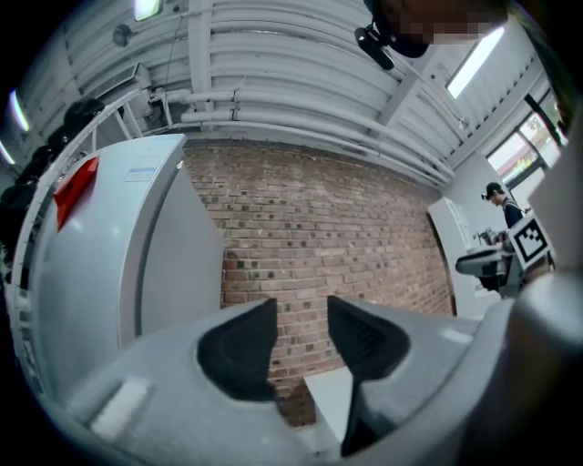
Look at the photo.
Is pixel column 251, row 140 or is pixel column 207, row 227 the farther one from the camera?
Pixel column 251, row 140
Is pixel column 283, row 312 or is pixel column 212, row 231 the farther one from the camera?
Pixel column 283, row 312
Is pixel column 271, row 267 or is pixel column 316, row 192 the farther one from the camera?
Pixel column 316, row 192
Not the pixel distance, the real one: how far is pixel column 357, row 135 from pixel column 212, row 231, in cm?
About 144.4 cm
